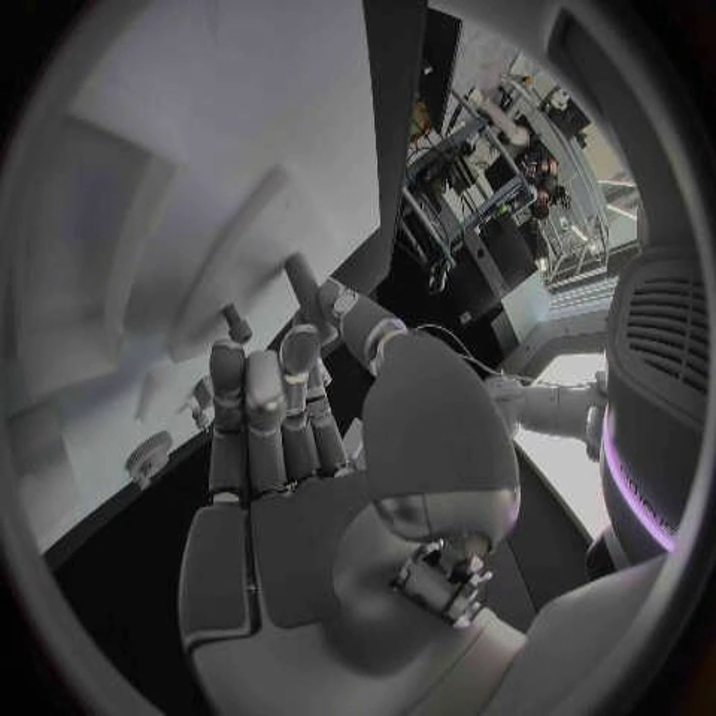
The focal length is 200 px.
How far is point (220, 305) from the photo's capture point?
0.099m

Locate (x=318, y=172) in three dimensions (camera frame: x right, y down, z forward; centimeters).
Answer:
(-1.7, -7.4, 8.3)

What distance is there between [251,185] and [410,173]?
991 millimetres

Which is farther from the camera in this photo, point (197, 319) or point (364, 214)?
point (364, 214)

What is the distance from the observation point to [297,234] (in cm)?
11.1

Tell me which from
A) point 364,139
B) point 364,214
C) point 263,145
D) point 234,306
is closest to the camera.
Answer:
point 263,145

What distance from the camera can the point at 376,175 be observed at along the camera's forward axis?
120 millimetres

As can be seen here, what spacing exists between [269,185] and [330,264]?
0.422 ft

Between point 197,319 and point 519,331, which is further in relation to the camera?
point 519,331

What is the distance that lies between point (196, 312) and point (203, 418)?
0.127 metres

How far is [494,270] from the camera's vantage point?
0.844 m

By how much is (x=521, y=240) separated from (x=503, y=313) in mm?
2637

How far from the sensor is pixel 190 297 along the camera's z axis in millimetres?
77

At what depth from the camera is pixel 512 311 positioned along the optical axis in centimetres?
257.6

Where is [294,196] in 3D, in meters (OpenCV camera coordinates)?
(-0.029, -0.064, 0.084)

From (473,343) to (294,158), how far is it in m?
3.434

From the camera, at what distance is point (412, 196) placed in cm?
88.8

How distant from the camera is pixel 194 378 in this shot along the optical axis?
5.37 inches

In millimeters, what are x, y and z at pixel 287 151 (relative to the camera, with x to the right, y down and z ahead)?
(-26, -66, 62)

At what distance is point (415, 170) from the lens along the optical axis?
758 millimetres

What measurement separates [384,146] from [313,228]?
0.216 ft

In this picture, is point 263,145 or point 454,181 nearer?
point 263,145

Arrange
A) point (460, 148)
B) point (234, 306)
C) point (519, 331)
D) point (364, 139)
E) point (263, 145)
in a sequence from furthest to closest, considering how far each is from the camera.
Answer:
point (519, 331), point (460, 148), point (234, 306), point (364, 139), point (263, 145)
